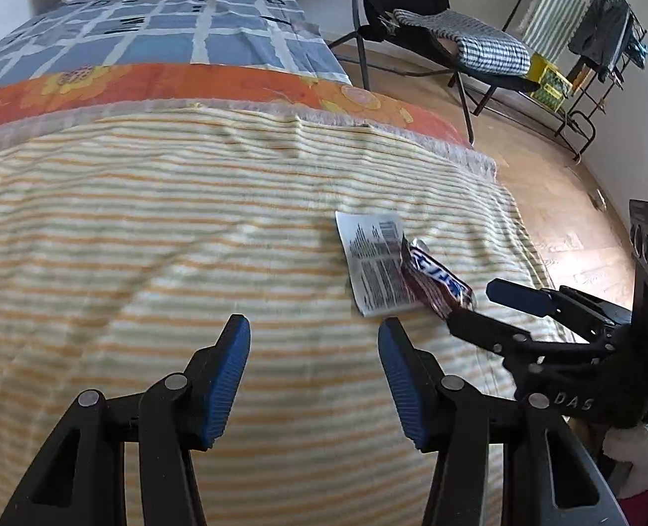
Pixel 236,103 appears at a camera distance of 0.251 m.
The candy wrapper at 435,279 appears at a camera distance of 0.201 m.
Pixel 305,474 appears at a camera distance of 0.133 m.
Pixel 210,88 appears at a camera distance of 0.289 m.
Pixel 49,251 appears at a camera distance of 0.136 m.
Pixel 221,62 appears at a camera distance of 0.370 m.
